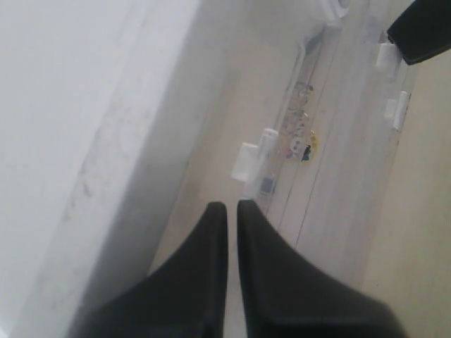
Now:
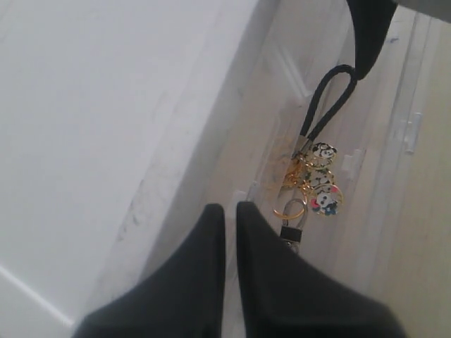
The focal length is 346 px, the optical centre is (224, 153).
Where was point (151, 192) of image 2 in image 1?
[110, 146]
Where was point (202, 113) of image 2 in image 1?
[180, 21]
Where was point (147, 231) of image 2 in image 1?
[103, 203]
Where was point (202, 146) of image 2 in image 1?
[183, 71]
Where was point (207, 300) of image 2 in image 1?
on the gripper
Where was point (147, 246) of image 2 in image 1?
[103, 226]
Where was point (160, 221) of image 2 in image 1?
[121, 188]
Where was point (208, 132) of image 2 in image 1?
[190, 49]
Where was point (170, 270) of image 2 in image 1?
on the gripper
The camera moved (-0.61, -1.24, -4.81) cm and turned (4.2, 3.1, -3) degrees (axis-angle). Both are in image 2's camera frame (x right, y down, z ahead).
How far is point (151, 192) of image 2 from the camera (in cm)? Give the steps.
Match in image 1: (110, 146)
Lens distortion: small
With the camera's turn undone = (110, 146) rotated by (-4.2, -3.1, 3) degrees = (89, 165)
Disparity in x = 89 - 151 = -62 px
Pixels from centre = 89 - 224 = -135 px
Depth = (focal length * move right - pixels from centre * move ahead) / disparity = (346 * (-0.61) - (-135) * (-4.81)) / (-62) = (-211.06 - 649.35) / (-62) = -860.41 / (-62) = 13.9 cm
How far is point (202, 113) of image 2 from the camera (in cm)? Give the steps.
Match in image 1: (180, 21)
Lens distortion: small
With the camera's turn undone = (180, 21) rotated by (-4.2, -3.1, 3) degrees = (168, 46)
Disparity in y = 46 - 113 = -67 px
Pixels from centre = 46 - 153 = -107 px
Depth = (focal length * move down - pixels from centre * move ahead) / disparity = (346 * (-1.24) - (-107) * (-4.81)) / (-67) = (-429.04 - 514.67) / (-67) = -943.71 / (-67) = 14.1 cm
